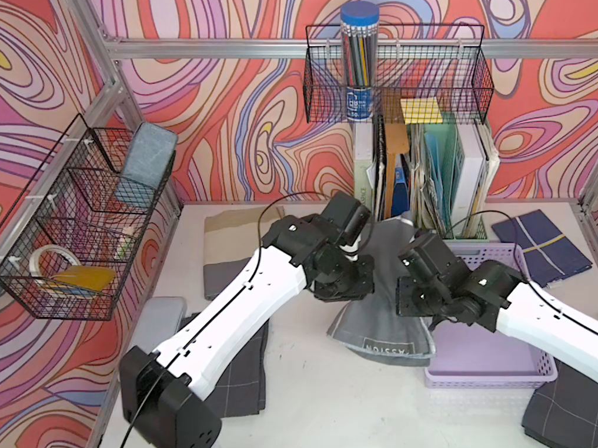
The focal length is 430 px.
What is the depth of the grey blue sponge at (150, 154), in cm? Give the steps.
Endpoints: (140, 182), (159, 126)
Actual size ≈ 11.5 cm
Size in the image = sqrt((159 - 140)^2 + (182 - 126)^2) = 59 px
Distance = focal length * actual size / size in the image = 430 * 11.5 / 59 = 83.8 cm
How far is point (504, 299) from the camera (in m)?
0.527
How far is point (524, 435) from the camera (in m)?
0.830
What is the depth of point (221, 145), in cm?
112.3
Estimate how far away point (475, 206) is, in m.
1.026
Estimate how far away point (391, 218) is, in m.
0.840
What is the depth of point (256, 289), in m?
0.495
